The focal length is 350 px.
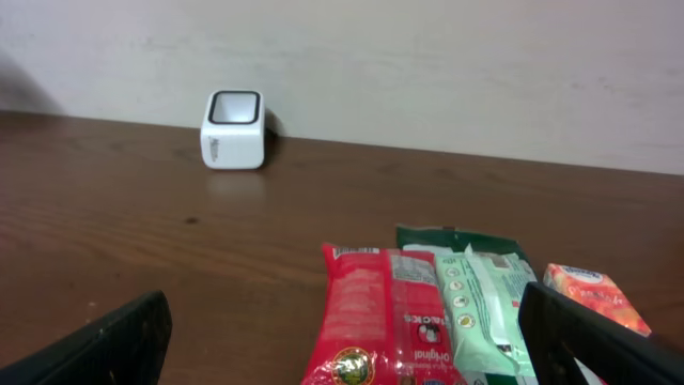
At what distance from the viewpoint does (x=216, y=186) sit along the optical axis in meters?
0.471

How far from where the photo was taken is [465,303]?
0.274m

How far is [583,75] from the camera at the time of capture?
1.699 ft

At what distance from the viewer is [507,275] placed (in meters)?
0.299

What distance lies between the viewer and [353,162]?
55.5cm

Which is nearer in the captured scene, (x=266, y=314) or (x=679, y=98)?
(x=266, y=314)

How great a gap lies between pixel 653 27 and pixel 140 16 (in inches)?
30.14

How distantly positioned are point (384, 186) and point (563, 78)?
0.325 m

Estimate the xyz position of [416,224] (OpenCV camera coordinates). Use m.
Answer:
(0.093, 0.040, 0.419)

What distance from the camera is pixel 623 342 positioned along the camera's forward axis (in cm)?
6.3

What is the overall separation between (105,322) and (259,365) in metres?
0.207

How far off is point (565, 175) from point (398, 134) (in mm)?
276

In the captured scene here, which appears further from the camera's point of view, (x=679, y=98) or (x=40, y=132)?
(x=40, y=132)

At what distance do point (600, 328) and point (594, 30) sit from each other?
58.3 centimetres

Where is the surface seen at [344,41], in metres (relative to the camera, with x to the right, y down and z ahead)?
(0.009, -0.233, 0.538)

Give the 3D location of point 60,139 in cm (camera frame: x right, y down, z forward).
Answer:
(-46.8, -8.6, 57.6)

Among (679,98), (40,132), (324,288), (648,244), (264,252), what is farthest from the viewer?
(40,132)

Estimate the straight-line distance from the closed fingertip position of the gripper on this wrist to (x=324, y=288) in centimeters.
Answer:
23.6

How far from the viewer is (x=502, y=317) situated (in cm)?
26.1

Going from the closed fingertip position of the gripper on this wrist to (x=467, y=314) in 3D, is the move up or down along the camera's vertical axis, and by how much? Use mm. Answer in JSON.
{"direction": "down", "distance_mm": 60}

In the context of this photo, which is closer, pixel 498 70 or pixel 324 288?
pixel 324 288

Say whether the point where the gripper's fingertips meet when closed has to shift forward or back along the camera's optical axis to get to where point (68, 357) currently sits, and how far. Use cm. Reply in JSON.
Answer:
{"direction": "back", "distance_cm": 3.1}

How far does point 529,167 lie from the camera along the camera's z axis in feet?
1.875

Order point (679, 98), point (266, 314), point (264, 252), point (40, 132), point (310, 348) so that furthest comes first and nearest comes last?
point (40, 132) → point (679, 98) → point (264, 252) → point (266, 314) → point (310, 348)

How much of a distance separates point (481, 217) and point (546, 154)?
0.815 ft

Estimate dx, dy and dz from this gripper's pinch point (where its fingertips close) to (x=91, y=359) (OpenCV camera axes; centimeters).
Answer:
(-4.7, -0.2, -2.9)

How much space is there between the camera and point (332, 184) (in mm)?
491
